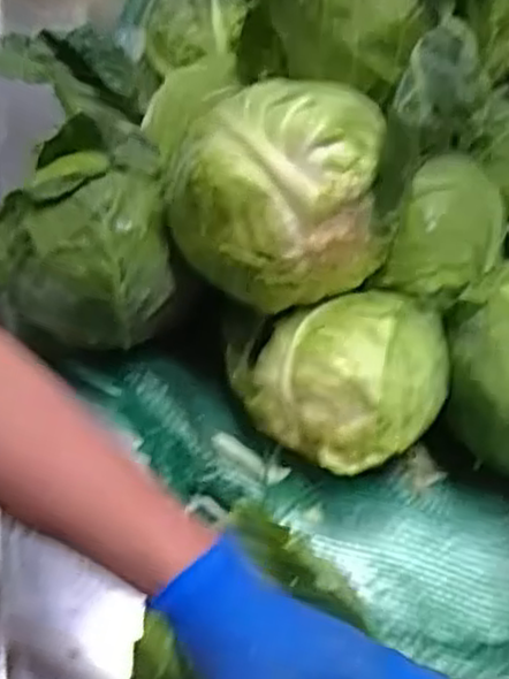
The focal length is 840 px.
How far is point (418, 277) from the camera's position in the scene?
0.622 metres

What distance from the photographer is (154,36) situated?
0.758 metres

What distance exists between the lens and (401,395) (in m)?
0.542

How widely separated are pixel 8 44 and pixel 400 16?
1.283 feet

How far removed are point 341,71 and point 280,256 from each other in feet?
0.479

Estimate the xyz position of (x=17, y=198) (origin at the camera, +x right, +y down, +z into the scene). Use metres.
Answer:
(-0.166, -0.099, 0.585)

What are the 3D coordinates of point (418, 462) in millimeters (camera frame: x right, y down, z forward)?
(125, 94, 640)

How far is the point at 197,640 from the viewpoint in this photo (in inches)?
14.76

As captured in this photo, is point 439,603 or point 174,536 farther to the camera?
point 439,603

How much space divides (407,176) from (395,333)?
0.104 m

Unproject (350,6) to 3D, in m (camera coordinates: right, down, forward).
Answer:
(0.065, -0.225, 0.564)

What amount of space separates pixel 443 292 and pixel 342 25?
20.2 cm

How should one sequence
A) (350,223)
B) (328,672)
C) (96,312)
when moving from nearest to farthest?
(328,672), (350,223), (96,312)

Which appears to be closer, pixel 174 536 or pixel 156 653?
pixel 174 536

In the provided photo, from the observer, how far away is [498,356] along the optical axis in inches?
21.63

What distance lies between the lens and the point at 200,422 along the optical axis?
2.084 ft

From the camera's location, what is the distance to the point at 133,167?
59.9 cm

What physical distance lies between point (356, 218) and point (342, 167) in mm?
35

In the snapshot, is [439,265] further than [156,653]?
Yes

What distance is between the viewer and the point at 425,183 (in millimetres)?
624

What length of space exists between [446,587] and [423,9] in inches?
15.05

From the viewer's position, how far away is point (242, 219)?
1.695 feet

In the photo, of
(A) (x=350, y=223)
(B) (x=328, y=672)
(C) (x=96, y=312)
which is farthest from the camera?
(C) (x=96, y=312)
